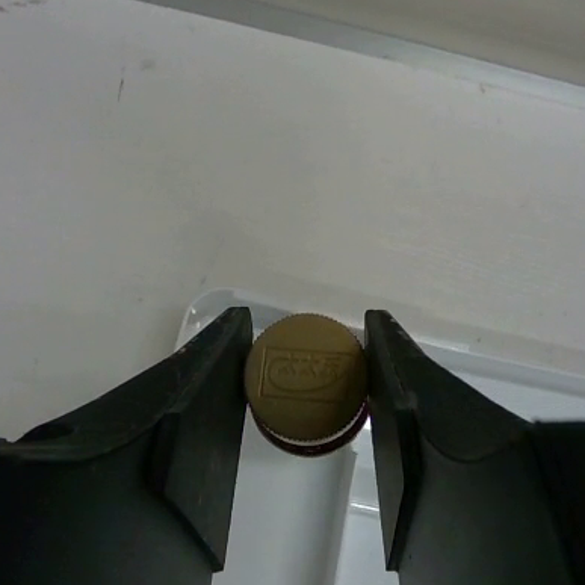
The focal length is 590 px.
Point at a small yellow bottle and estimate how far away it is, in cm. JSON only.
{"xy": [303, 383], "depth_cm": 13.1}
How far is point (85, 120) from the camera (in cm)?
35.0
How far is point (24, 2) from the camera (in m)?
0.372
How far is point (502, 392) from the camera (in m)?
0.319
